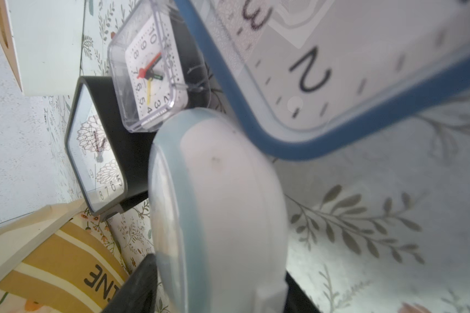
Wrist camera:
[request] If the wrist camera were aimed at the white alarm clock located at [325, 69], which way should it pan to aim at the black clock located at [102, 171], right or left?
[reply] left
[request] After giving the photo a quarter turn to the right, is the gripper below or above the black clock located at [102, 171]?
[reply] below
[request] If the photo were read like a map with north at the top, which of the white alarm clock located at [325, 69] or the black clock located at [102, 171] would be further north?
[reply] the white alarm clock
[request] Moving straight at a fixed speed, which of the black clock located at [102, 171] or the white alarm clock located at [325, 69] would take the camera fewer seconds to touch?
[reply] the white alarm clock
